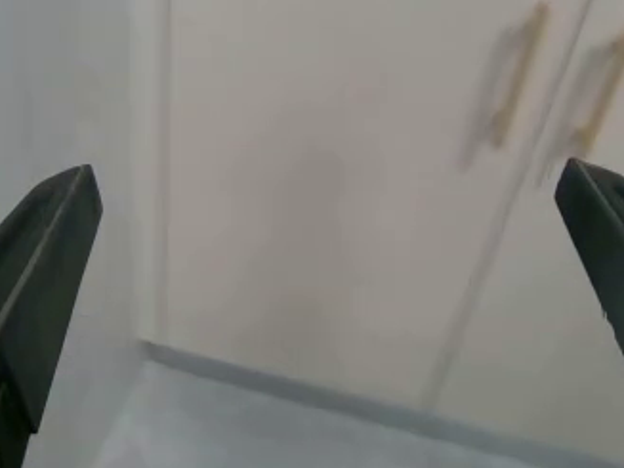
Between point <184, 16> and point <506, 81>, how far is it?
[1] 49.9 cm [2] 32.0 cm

[2]

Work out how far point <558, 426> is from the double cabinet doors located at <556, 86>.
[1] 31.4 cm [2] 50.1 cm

[2]

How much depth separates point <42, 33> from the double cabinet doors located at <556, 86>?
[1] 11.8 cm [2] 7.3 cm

[1]

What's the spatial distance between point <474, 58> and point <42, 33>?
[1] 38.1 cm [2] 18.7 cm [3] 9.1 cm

[1]

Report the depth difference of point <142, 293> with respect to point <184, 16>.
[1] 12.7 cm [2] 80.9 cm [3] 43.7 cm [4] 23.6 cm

[4]

